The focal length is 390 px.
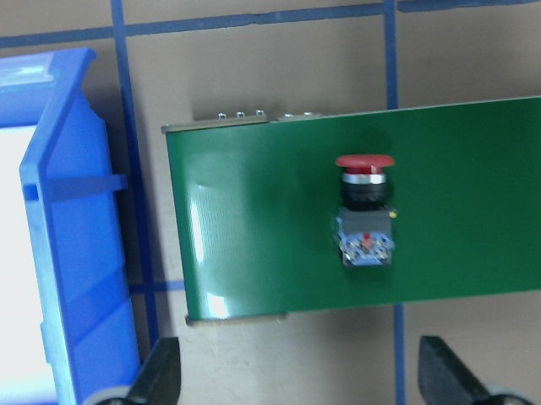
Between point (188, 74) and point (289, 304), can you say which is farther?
point (188, 74)

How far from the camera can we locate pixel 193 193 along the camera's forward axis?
0.298m

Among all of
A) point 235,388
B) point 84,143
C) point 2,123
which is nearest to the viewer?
point 84,143

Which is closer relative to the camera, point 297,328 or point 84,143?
point 84,143

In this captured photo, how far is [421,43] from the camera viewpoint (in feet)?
1.146

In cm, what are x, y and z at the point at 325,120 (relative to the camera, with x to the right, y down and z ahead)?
(3.9, -6.2, 29.1)

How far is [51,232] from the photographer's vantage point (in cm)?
23.6

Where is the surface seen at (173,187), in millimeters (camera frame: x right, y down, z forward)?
(-76, -13, 300)

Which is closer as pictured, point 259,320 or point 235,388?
point 259,320

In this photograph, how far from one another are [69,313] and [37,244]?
5.7 centimetres

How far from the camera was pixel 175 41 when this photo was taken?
13.81 inches

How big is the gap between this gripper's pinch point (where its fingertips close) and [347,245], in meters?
0.139

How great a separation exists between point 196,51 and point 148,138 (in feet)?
0.297

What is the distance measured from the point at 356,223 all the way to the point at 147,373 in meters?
0.199

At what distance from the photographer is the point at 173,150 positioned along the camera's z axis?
0.293 m

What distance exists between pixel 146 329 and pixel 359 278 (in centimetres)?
21.6

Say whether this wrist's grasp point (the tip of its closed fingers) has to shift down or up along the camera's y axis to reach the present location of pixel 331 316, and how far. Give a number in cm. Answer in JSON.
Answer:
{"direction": "down", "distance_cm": 5.3}

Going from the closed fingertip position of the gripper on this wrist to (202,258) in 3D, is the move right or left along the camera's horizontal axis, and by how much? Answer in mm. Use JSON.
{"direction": "left", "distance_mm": 67}

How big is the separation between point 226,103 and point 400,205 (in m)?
0.177

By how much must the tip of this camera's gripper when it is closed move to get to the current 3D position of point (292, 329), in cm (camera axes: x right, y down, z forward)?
(0.6, 6.5, 22.3)

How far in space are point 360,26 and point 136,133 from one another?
0.735 feet

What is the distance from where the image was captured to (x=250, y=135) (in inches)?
11.49

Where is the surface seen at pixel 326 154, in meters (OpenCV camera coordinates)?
(0.041, -0.037, 0.295)

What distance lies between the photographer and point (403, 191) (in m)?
0.298

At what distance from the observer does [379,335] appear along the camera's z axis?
15.10 inches

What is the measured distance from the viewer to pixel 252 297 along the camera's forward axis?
0.309 meters

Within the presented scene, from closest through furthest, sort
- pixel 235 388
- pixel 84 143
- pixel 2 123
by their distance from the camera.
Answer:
pixel 84 143
pixel 2 123
pixel 235 388
